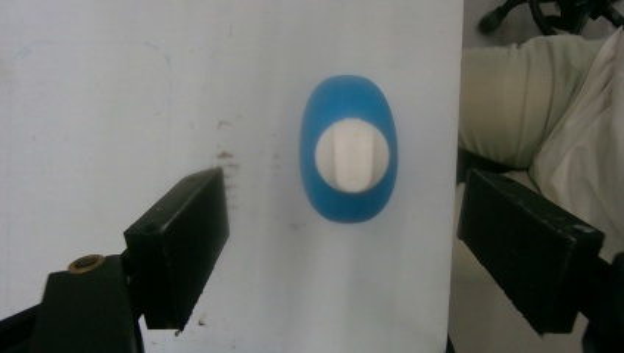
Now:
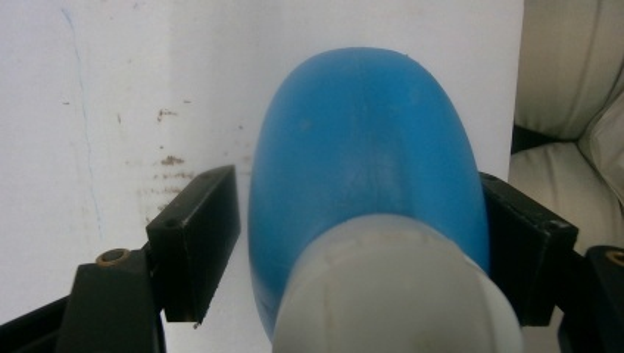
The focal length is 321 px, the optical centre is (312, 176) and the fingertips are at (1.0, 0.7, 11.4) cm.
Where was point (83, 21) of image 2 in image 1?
[178, 63]
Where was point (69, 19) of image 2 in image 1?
[169, 62]
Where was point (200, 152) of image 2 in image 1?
[244, 150]
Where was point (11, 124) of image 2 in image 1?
[118, 127]
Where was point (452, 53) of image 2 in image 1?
[414, 92]
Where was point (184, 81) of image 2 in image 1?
[238, 101]
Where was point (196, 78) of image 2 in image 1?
[246, 100]
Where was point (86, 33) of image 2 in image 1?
[178, 70]
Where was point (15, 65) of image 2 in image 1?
[128, 89]
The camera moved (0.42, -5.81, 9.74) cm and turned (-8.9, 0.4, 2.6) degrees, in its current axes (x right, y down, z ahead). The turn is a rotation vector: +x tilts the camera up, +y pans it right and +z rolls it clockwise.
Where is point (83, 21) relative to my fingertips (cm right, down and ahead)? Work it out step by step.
Match in image 1: (178, 63)
Lens distortion: small
Without the rotation = (178, 63) rotated by (8.9, -0.4, -2.6) degrees = (159, 10)
Parallax in x = 159 - 83 = 76 px
Pixels from centre = 159 - 312 = -153 px
Depth = (focal length * move right - pixels from centre * move ahead) / parallax = (321 * 0.42 - (-153) * 9.74) / 76 = (134.82 - (-1490.22)) / 76 = 1625.04 / 76 = 21.4 cm
Right of the camera: about -15.5 cm
Down from the camera: about -10.5 cm
Offset = (right, down, depth) - fingertips = (-15.5, -10.5, 21.4) - (1.0, 0.7, 11.4) = (-16.5, -11.2, 10.0) cm
Between the fingers? no
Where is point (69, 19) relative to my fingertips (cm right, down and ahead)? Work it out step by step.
Match in image 1: (169, 62)
Lens distortion: small
Without the rotation = (169, 62) rotated by (8.9, -0.4, -2.6) degrees = (150, 9)
Parallax in x = 150 - 69 = 81 px
Pixels from centre = 150 - 312 = -162 px
Depth = (focal length * move right - pixels from centre * move ahead) / parallax = (321 * 0.42 - (-162) * 9.74) / 81 = (134.82 - (-1577.88)) / 81 = 1712.7 / 81 = 21.1 cm
Right of the camera: about -16.1 cm
Down from the camera: about -10.5 cm
Offset = (right, down, depth) - fingertips = (-16.1, -10.5, 21.1) - (1.0, 0.7, 11.4) = (-17.1, -11.2, 9.7) cm
Between the fingers? no
